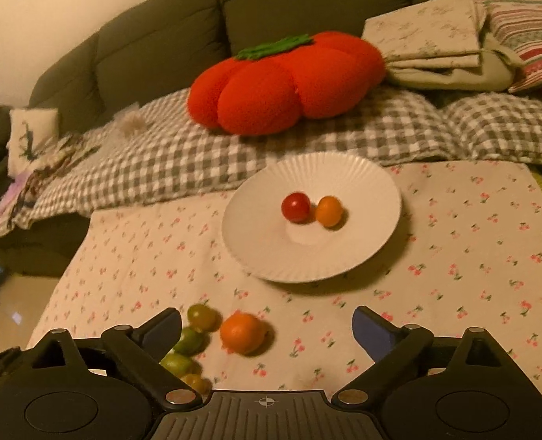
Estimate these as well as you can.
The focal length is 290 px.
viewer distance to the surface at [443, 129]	39 cm
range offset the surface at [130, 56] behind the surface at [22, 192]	15 cm
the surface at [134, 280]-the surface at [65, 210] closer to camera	the surface at [134, 280]
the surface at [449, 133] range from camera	38 cm
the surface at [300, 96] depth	39 cm
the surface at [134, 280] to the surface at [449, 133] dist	52 cm
